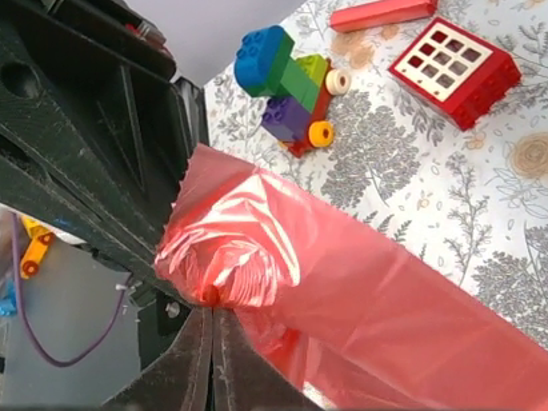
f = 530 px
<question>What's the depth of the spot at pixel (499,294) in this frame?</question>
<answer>40.8 cm.</answer>
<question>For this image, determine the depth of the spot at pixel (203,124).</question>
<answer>76.5 cm.</answer>
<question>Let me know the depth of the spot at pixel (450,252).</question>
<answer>44.6 cm.</answer>
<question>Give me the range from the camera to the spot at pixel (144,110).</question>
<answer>17.6 cm.</answer>
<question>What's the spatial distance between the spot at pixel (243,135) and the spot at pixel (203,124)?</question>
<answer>9.9 cm.</answer>
